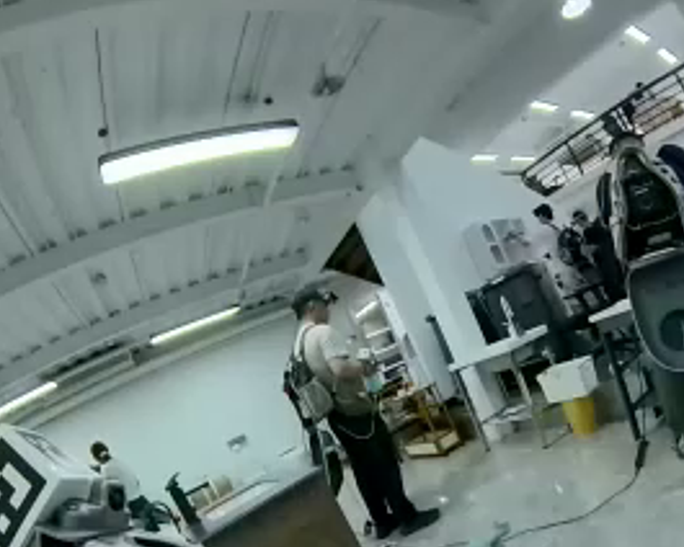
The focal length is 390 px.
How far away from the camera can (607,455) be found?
1643 millimetres

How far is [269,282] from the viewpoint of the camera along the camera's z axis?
15.965ft

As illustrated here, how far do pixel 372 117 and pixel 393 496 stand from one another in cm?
281.1

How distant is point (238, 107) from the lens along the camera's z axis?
8.602ft

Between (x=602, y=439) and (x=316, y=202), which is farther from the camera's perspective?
(x=316, y=202)

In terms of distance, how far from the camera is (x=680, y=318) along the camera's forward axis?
1276mm

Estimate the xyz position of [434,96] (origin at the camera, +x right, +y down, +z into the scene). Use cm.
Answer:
(69.2, -145.7, 324.6)

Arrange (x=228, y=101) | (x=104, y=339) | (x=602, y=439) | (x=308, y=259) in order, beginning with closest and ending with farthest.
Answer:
1. (x=602, y=439)
2. (x=228, y=101)
3. (x=104, y=339)
4. (x=308, y=259)

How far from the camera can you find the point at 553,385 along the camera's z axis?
2.217m

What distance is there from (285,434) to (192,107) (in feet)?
12.450

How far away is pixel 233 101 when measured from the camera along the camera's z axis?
8.417ft

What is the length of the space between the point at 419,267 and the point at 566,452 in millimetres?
1935

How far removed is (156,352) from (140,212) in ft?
7.322

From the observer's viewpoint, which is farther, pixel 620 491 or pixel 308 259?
pixel 308 259

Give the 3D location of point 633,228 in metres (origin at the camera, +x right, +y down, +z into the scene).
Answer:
(1.174, -0.279, 1.432)

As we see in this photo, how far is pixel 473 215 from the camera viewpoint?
4.607 metres

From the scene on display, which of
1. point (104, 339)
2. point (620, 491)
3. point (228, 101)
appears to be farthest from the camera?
point (104, 339)

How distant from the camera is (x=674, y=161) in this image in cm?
137.6

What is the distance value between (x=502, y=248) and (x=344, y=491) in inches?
129.42

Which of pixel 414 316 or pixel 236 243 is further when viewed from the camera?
pixel 236 243

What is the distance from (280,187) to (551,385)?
106.13 inches

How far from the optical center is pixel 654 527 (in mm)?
904

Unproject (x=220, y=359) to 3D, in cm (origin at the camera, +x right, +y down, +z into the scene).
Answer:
(-156.9, 102.6, 493.5)
